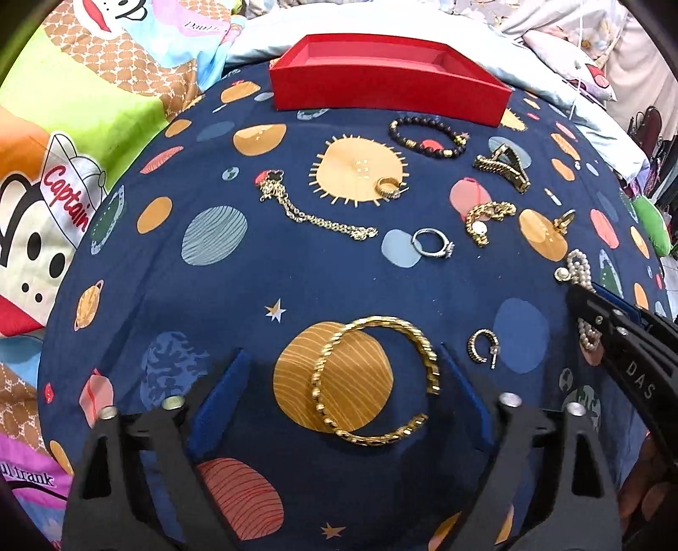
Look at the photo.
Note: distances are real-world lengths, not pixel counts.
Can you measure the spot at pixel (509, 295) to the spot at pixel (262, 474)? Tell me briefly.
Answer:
About 158 mm.
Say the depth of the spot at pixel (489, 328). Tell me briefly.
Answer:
I'd say 119 mm.
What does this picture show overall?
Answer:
Assorted jewelry and an open box are spread out on a navy cloth with a colorful space-themed pattern, with a black gripper in the foreground.
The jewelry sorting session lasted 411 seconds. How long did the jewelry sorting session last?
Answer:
It lasted 411 seconds.
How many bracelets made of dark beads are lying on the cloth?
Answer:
There is one dark beaded bracelet.
